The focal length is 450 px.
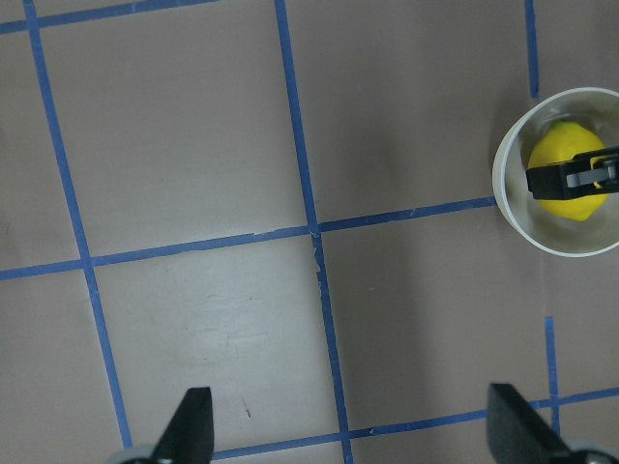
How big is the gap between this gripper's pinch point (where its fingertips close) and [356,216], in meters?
0.320

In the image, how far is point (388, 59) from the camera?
44.6 cm

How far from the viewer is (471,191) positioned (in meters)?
0.469

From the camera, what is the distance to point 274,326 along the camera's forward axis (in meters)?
0.484

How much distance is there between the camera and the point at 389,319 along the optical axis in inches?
19.18

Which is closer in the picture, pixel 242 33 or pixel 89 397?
pixel 242 33

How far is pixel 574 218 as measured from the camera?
1.408ft

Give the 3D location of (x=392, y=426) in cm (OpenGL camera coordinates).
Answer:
(9.0, -21.8, -50.6)

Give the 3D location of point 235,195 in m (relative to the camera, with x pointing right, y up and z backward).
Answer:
(-0.079, 0.039, -0.461)

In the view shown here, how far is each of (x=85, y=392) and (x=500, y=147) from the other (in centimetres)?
49.9

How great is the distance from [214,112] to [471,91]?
260 mm

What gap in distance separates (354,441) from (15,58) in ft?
1.745

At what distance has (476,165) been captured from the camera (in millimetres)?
465

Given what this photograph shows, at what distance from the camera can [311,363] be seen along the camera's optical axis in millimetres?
492

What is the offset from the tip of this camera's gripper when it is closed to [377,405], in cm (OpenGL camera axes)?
(6.1, -13.5, -34.2)

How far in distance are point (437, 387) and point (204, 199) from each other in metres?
0.327

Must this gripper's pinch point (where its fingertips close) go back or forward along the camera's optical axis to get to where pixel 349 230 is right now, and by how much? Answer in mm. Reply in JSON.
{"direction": "forward", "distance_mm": 311}

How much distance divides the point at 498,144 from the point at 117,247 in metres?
0.408

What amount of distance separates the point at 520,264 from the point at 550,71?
20.1cm

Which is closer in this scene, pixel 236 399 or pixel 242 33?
pixel 242 33

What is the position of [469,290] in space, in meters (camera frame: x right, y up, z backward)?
(0.170, -0.061, -0.485)

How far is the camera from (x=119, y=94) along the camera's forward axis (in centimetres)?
44.2

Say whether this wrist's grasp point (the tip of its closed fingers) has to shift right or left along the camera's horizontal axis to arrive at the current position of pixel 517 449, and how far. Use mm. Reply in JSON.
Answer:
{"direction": "right", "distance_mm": 44}

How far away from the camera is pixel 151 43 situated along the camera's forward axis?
1.431 feet

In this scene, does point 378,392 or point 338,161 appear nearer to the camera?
point 338,161
